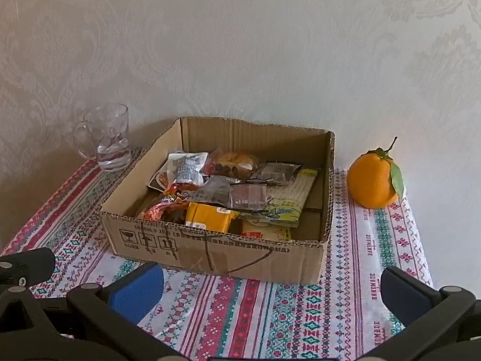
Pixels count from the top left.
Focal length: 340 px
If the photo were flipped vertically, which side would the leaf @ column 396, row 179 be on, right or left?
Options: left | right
right
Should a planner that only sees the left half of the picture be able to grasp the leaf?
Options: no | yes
no
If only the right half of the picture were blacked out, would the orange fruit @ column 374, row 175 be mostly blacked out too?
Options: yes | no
yes
